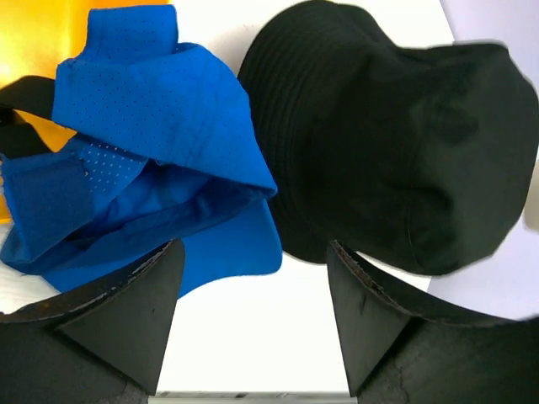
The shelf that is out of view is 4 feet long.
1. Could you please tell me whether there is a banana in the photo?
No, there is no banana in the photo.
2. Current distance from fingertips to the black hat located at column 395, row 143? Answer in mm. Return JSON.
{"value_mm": 100}
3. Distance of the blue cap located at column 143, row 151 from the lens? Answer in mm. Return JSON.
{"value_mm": 163}
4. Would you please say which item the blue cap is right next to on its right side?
The black hat
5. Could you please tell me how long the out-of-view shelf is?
The shelf is 4 feet long.
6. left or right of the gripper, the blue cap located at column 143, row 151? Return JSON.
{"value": "left"}
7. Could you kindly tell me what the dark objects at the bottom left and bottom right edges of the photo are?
They are the fingers of the gripper.
